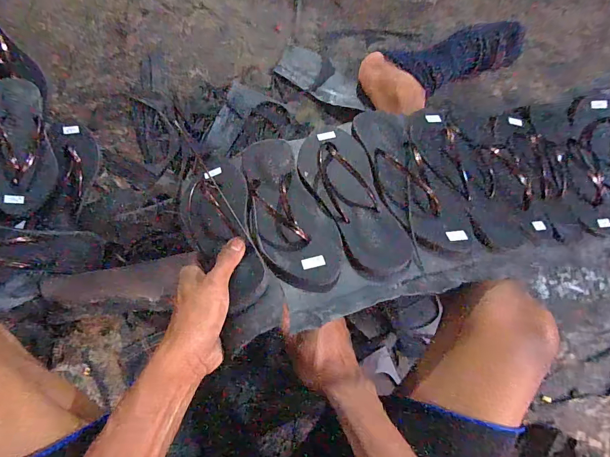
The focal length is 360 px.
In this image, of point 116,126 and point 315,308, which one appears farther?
point 116,126

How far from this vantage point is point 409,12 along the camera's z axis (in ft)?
2.20

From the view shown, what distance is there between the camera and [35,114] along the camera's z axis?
58.5cm

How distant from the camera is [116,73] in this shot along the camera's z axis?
2.082 ft

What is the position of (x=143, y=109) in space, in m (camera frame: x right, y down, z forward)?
(-0.292, -0.215, 0.630)

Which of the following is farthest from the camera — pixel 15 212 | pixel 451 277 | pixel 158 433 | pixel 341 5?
pixel 341 5

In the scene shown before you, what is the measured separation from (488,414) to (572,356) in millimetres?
305

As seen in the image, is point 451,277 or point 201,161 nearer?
point 451,277

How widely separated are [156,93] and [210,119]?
0.375 ft

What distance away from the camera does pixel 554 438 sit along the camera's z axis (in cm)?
54.5

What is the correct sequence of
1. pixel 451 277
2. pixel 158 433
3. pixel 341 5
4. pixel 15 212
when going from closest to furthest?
pixel 158 433, pixel 451 277, pixel 15 212, pixel 341 5

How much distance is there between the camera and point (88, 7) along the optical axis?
644 mm

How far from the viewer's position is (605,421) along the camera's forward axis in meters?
0.58

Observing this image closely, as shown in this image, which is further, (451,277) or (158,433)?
(451,277)

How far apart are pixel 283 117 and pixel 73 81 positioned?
1.276 ft

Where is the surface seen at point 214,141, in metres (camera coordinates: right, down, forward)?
(-0.158, -0.152, 0.618)

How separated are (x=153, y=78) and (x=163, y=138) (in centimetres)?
11.6

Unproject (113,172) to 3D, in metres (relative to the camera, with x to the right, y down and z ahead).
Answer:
(-0.343, -0.101, 0.619)

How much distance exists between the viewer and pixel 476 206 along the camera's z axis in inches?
18.16

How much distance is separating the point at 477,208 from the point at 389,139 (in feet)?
0.47

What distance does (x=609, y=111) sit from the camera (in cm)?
61.1

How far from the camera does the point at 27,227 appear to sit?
1.798 feet

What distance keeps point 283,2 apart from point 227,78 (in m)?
0.17
